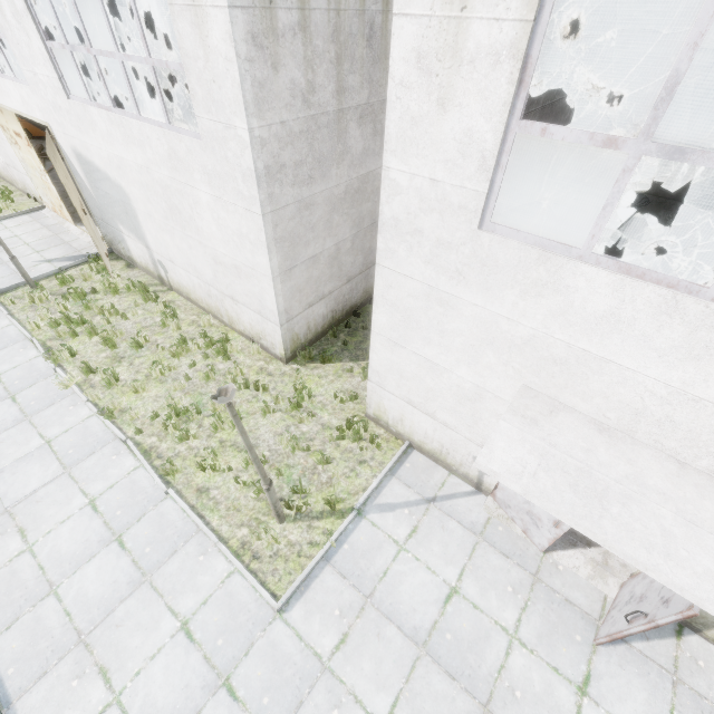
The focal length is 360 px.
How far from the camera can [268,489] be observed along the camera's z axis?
564cm

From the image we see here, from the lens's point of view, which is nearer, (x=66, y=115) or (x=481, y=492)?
(x=481, y=492)

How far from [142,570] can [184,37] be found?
27.7 ft

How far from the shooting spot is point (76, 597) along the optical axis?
18.4 feet

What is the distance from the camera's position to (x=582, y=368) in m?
4.31

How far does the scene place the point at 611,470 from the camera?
13.3 feet

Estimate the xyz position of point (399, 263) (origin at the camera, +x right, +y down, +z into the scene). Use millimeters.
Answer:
(624, -1353, 5184)

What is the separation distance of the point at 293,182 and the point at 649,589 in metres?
8.58

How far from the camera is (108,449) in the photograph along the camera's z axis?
7477 mm

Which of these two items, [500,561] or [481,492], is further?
[481,492]

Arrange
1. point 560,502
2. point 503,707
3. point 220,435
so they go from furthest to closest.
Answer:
point 220,435 → point 503,707 → point 560,502

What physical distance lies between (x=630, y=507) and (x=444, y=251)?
11.6ft

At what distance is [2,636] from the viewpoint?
17.2 ft

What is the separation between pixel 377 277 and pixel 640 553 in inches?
178

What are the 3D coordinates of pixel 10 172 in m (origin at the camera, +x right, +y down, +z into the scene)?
(-15.93, -8.49, 16.42)

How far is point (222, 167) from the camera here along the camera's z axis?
6.54m

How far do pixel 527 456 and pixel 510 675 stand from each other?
3502 mm

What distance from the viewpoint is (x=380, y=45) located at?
6.99m

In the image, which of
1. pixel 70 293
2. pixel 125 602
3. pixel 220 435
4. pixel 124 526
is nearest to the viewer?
pixel 125 602

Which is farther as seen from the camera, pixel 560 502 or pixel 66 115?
pixel 66 115

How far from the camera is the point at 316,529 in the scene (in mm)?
6434

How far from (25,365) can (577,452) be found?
12.1 meters

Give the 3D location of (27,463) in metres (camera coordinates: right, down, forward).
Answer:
(-6.61, 2.14, 7.16)
